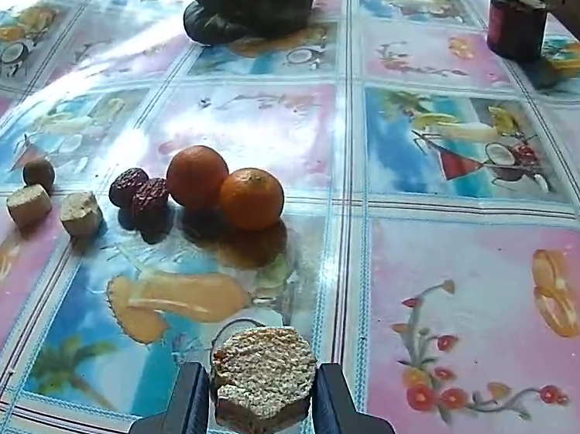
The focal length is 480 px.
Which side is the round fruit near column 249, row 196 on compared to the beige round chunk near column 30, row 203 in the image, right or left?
right

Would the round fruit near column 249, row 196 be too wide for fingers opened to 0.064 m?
no

